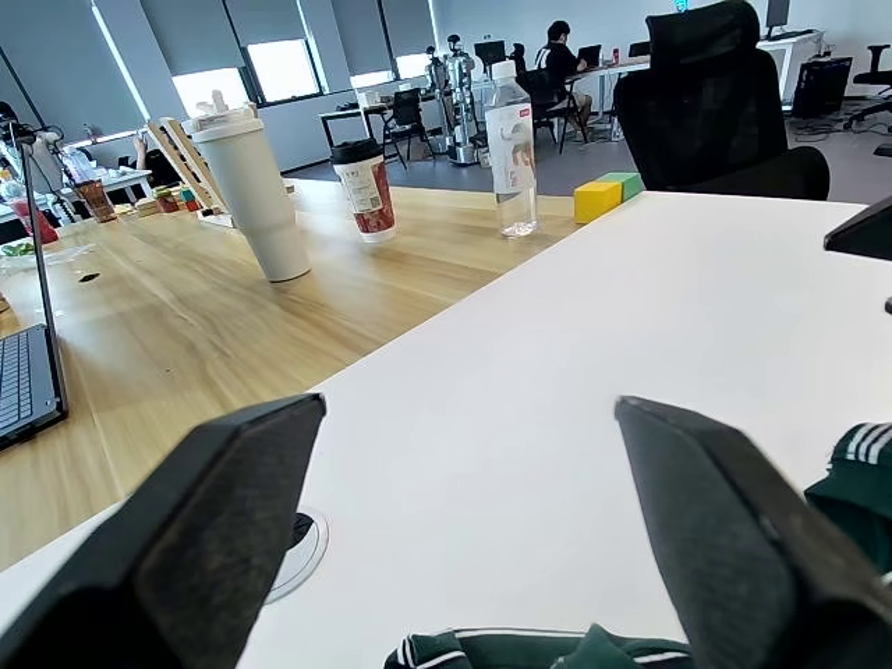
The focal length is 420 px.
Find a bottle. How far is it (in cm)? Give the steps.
Pixel: (512, 155)
Endpoints: (488, 150), (532, 146)
Apparent span = √((532 - 488)² + (150 - 146)²) = 44 px
True span ≈ 5.7 cm
Distance from the camera = focal length × true span / apparent span = 420 × 5.7 / 44 = 54.4 cm
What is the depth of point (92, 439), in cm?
34.6
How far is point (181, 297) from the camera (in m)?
0.58
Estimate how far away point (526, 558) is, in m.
0.21
